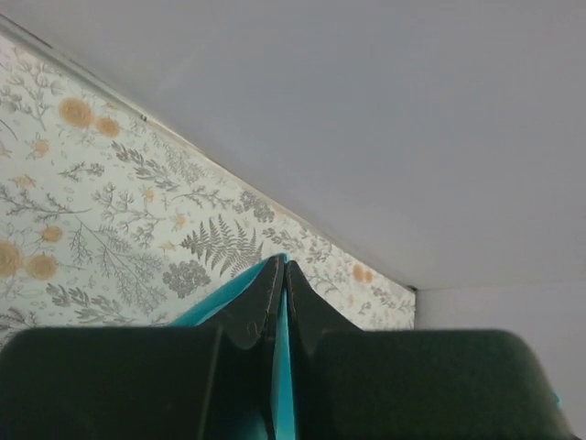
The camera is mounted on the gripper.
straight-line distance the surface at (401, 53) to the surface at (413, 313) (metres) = 0.731
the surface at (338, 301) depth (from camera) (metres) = 0.744
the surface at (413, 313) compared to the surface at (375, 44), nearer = surface at (375, 44)
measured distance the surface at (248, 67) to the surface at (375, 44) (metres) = 0.150
